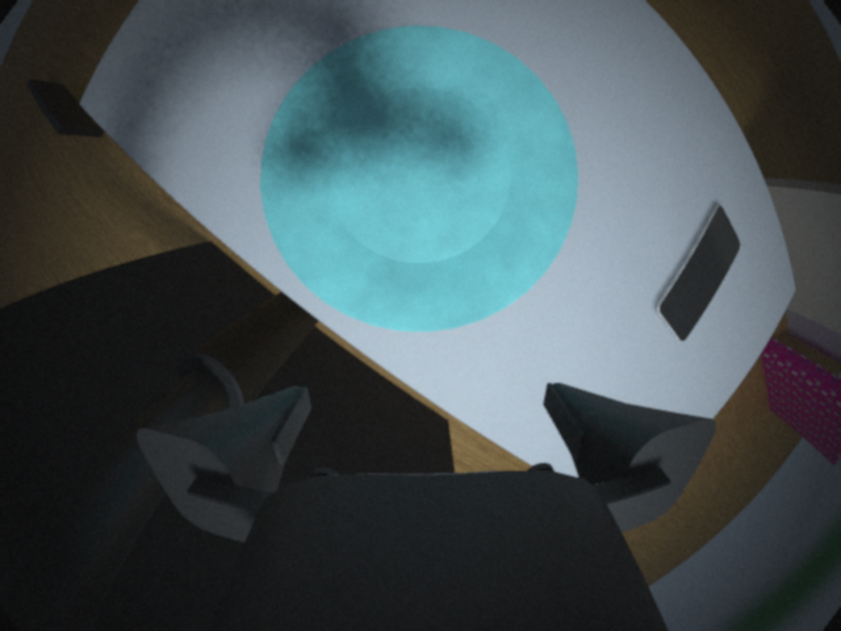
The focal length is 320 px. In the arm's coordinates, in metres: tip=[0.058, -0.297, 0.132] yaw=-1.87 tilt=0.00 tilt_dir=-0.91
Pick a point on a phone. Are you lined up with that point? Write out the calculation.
Phone: pixel (698, 275)
Where the gripper would land: (422, 284)
Gap right in the image ≈ 0.305 m
Gap up in the image ≈ 0.013 m
Image right, in the arm's axes = (cos(yaw), sin(yaw)) = (cos(-1.87), sin(-1.87)) = (-0.295, -0.956)
Image up, in the arm's axes = (-sin(yaw), cos(yaw)) = (0.956, -0.295)
Move = gap right · image right + gap up · image up = 0.305 · (-0.295, -0.956) + 0.013 · (0.956, -0.295) = (-0.078, -0.295) m
Goal = tip + move = (0.058, -0.297) + (-0.078, -0.295) = (-0.020, -0.592) m
Distance to move = √((-0.078)² + (-0.295)²) = 0.305 m
Lined up (within 0.02 m)? 0.305 ≥ 0.02, so no
